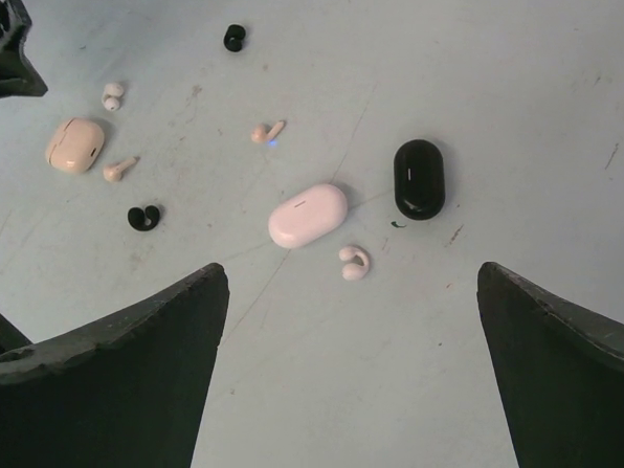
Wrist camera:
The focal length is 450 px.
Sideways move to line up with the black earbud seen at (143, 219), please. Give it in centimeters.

18.4 cm left

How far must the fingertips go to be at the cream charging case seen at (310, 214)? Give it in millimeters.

210 mm

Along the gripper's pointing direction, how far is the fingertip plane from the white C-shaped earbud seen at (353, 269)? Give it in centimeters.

11.0 cm

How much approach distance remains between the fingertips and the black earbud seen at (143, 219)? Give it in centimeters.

17.0 cm

